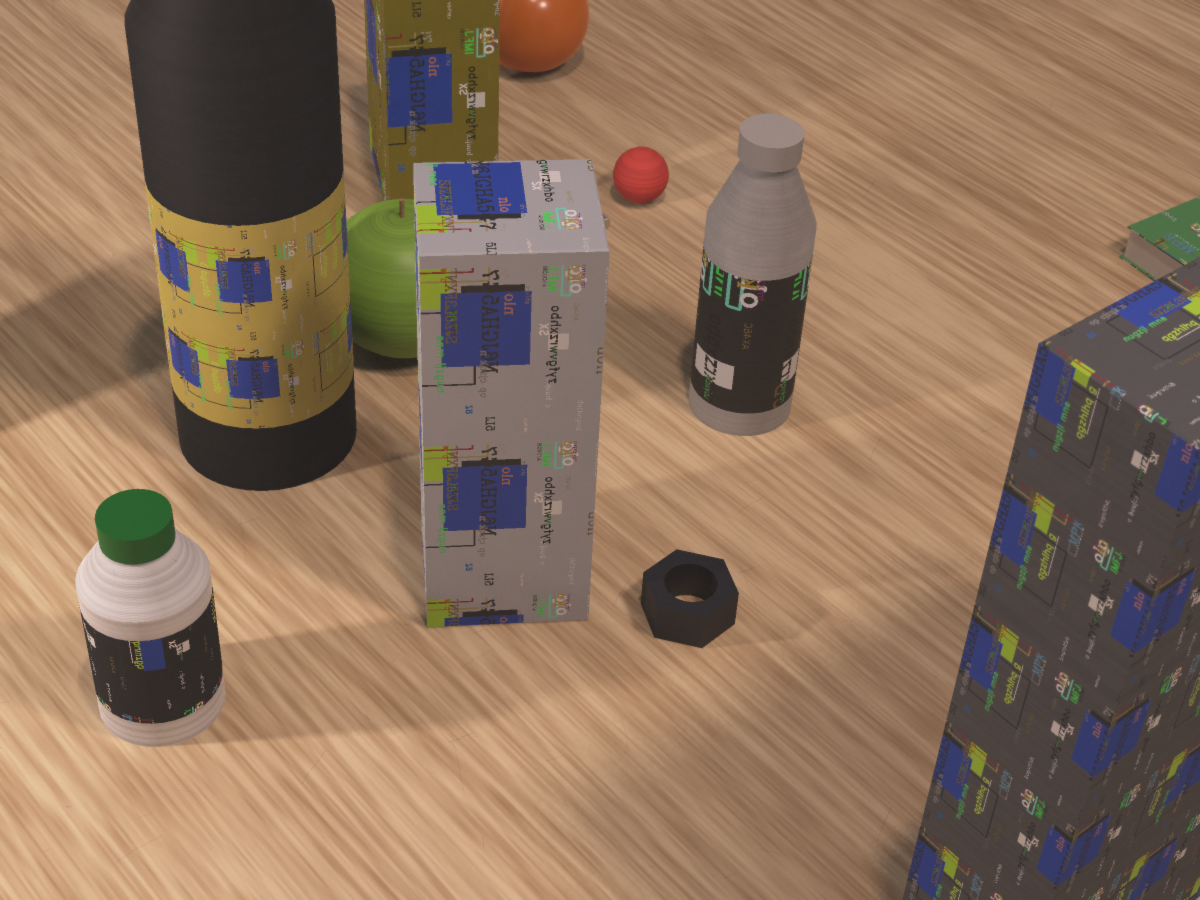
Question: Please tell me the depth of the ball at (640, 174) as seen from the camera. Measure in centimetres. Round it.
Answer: 111

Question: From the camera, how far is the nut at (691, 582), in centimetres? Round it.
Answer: 89

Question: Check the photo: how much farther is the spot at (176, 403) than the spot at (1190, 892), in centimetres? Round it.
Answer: 16

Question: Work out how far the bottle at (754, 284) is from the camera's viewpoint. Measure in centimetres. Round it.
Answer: 92

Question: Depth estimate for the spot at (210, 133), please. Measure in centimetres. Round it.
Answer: 80

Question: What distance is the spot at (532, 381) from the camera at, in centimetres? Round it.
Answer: 78

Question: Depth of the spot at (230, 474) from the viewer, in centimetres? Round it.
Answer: 93

